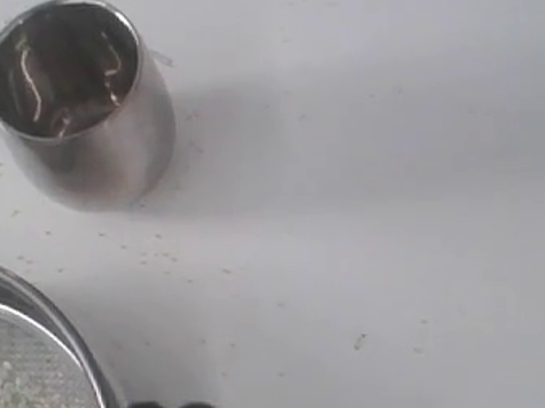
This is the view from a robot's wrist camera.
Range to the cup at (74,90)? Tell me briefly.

Roughly 14.0 inches.

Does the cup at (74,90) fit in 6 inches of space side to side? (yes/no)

Yes.

